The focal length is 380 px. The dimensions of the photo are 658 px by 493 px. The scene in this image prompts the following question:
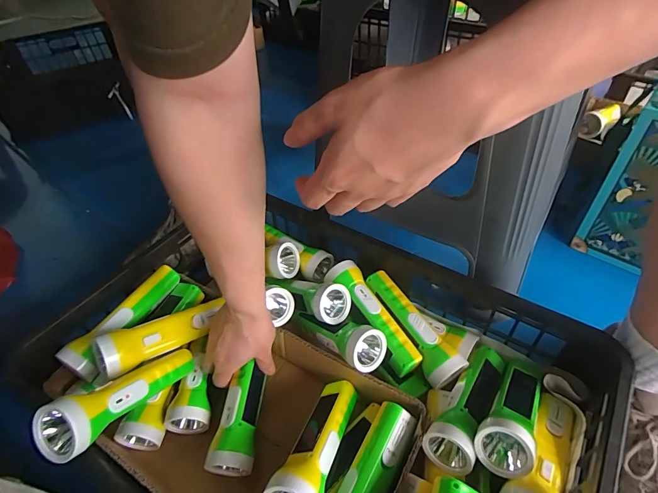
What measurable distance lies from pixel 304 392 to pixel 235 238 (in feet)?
0.966

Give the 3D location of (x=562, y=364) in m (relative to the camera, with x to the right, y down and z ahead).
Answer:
(0.284, 0.144, 0.460)

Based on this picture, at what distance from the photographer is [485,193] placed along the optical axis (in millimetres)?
462

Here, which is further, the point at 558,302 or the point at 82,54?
the point at 82,54

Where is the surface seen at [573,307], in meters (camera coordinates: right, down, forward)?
(0.419, 0.105, 0.648)

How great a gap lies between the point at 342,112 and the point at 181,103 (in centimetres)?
11.0

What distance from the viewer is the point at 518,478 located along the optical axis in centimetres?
35.7

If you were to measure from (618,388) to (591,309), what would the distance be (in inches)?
12.07

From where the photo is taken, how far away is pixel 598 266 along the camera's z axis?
2.099ft

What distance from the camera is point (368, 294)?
0.507m

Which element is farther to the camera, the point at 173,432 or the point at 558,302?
the point at 558,302

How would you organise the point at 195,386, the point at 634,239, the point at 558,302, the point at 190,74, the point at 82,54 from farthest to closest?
the point at 82,54
the point at 558,302
the point at 634,239
the point at 195,386
the point at 190,74

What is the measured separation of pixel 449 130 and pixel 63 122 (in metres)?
1.474

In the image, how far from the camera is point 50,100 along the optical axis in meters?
1.301

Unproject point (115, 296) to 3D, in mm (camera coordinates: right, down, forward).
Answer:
(-294, 69, 520)

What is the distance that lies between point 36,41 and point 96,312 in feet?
4.480

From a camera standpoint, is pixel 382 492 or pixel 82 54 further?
pixel 82 54

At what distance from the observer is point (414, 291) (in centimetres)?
53.4

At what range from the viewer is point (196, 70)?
8.98 inches

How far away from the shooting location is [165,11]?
7.81 inches

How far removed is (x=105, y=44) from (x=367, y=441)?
1.676m

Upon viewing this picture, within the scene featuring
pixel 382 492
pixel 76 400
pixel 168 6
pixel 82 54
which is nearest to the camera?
pixel 168 6

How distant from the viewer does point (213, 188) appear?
0.293 metres
